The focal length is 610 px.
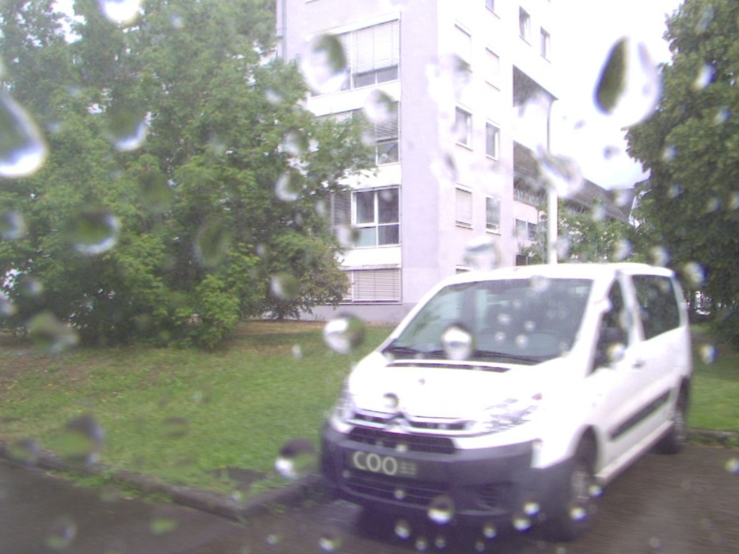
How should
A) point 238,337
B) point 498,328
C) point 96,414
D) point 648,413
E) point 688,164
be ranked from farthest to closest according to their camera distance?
1. point 688,164
2. point 238,337
3. point 96,414
4. point 498,328
5. point 648,413

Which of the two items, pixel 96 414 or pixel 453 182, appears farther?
pixel 453 182

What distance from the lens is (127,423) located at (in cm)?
715

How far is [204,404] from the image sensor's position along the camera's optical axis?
796cm

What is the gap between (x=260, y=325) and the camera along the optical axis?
1879cm

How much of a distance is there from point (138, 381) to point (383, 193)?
18527mm

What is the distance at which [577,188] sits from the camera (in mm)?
72090

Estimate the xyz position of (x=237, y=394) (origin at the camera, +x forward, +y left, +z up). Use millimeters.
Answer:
(8510, 1842, -1578)

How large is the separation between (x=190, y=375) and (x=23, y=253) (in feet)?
12.0

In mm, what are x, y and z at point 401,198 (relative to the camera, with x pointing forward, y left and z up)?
(23480, -1221, 2877)

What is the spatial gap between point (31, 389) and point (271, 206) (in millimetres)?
4858

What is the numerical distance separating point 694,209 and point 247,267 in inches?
517

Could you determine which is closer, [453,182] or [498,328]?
[498,328]

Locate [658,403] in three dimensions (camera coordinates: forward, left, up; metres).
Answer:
(5.14, -2.52, -1.05)

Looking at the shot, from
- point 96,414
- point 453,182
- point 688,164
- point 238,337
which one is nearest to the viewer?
point 96,414

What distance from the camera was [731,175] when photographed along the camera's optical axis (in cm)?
1267

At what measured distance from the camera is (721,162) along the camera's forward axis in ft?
40.9

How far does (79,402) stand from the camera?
27.2 ft

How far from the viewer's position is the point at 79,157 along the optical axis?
923 cm

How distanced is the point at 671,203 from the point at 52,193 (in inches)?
703

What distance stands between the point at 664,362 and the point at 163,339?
29.4 ft

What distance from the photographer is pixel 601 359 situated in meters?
4.22
